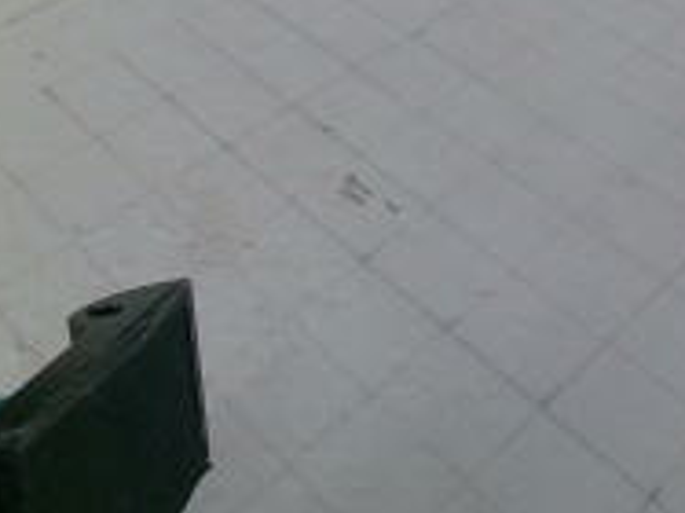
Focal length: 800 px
1. Please give distance of point column 97, row 188 from point column 434, row 78.
A. 135 mm B. 83 mm
B. 83 mm
2. how far away is point column 584, row 247 from the camera in this shot
A. 100 mm B. 163 mm
B. 163 mm
3. Compute the depth of point column 434, row 78 in camera coordinates.
A. 69 mm B. 200 mm C. 40 mm D. 117 mm
B. 200 mm
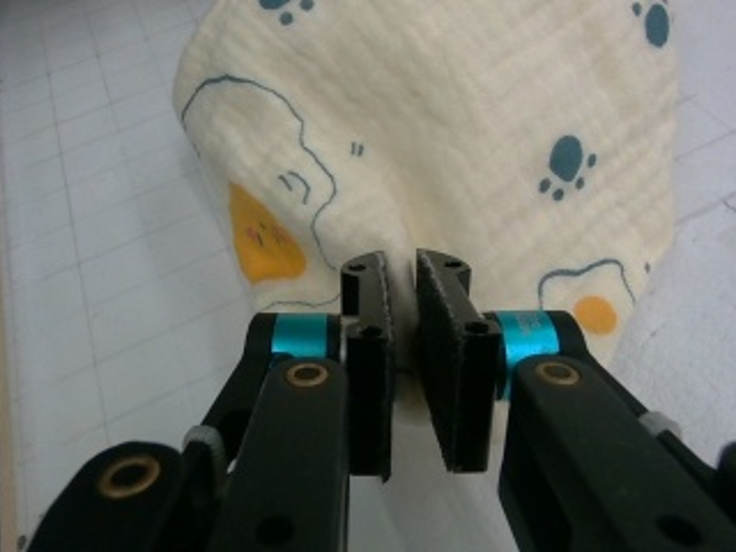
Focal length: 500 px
4. Please give distance of point column 97, row 127 from point column 295, row 79.
A. 117 mm B. 290 mm C. 185 mm D. 75 mm
A. 117 mm
5. how far away is point column 132, row 194 from the camera in this shot
A. 379 mm B. 179 mm
B. 179 mm
6. Compute the depth of point column 311, row 362 in camera coordinates.
A. 172 mm B. 111 mm C. 266 mm D. 72 mm
D. 72 mm
